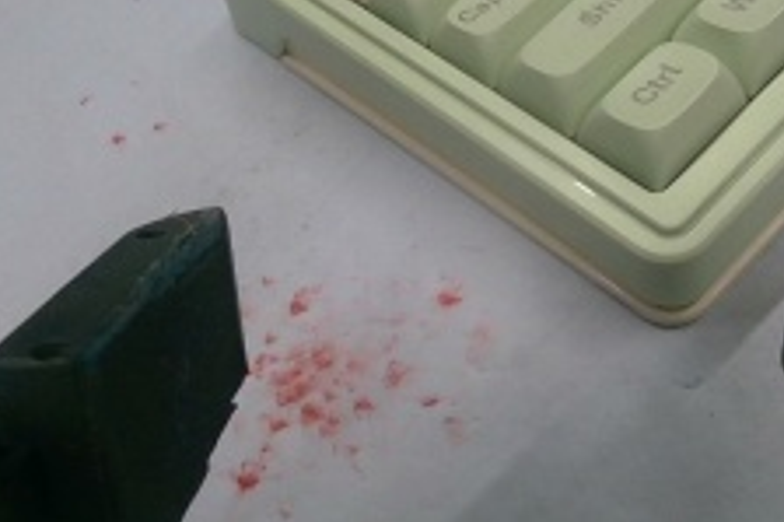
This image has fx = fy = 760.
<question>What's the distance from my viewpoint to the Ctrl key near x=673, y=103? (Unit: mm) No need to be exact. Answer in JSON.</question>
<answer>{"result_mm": 117}</answer>
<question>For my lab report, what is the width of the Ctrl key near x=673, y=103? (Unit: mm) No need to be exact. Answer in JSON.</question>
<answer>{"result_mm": 22}</answer>
